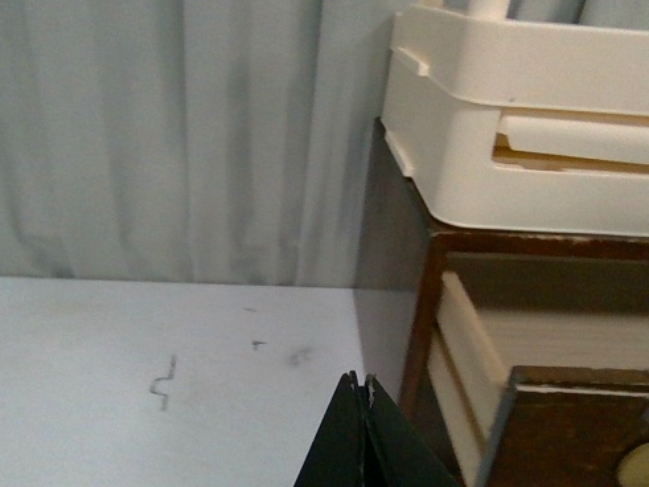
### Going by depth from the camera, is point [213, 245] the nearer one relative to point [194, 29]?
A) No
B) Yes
A)

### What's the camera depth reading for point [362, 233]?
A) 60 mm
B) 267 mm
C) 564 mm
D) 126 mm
C)

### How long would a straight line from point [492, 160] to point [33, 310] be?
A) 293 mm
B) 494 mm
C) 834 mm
B)

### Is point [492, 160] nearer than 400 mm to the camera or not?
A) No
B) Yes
B)

